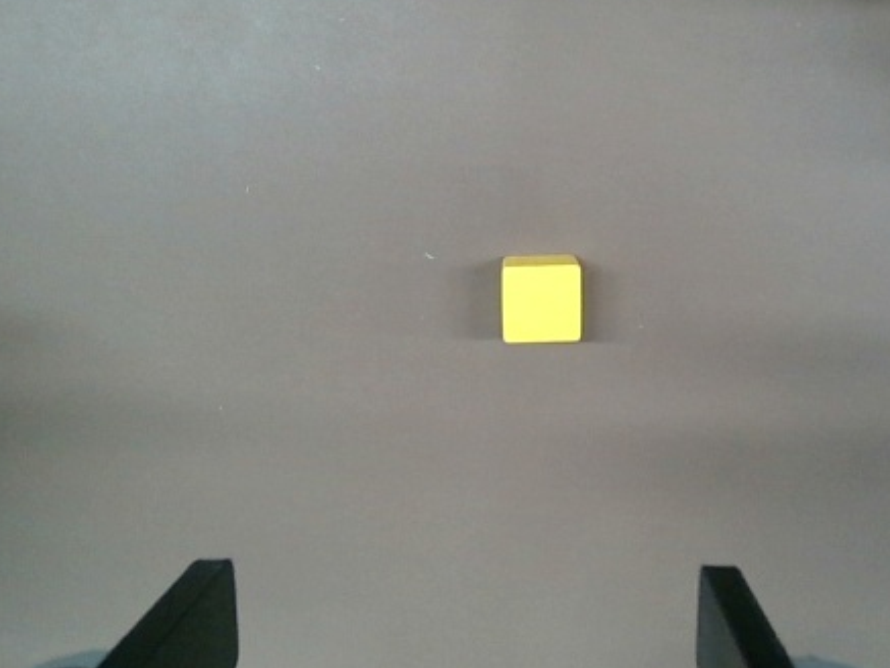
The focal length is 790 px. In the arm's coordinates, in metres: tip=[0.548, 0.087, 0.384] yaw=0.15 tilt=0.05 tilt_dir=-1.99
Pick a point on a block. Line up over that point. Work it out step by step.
Block: at (542, 300)
Where the gripper would land: (519, 306)
Gap right in the image ≈ 0.015 m
Gap up in the image ≈ 0.004 m
Image right, in the arm's axes = (cos(yaw), sin(yaw)) = (cos(0.15), sin(0.15)) = (0.989, 0.149)
Image up, in the arm's axes = (-sin(yaw), cos(yaw)) = (-0.149, 0.989)
Move = gap right * image right + gap up * image up = 0.015 * (0.989, 0.149) + 0.004 * (-0.149, 0.989) = (0.014, 0.006) m
Goal = tip + move = (0.548, 0.087) + (0.014, 0.006) = (0.562, 0.093) m
Distance to move = sqrt(0.014^2 + 0.006^2) = 0.015 m
Lined up already (within 0.02 m)? 0.015 < 0.02, so yes
